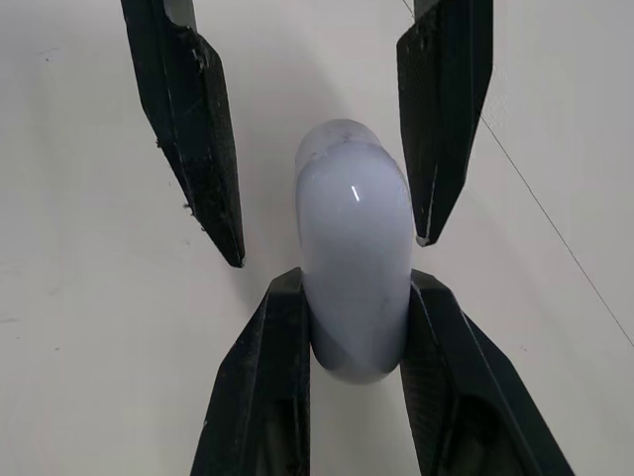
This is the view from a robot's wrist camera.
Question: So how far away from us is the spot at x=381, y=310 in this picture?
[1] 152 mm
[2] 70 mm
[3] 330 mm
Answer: 2

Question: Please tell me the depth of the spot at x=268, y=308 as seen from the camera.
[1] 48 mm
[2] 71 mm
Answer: 2

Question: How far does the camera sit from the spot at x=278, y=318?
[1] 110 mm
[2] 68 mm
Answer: 2

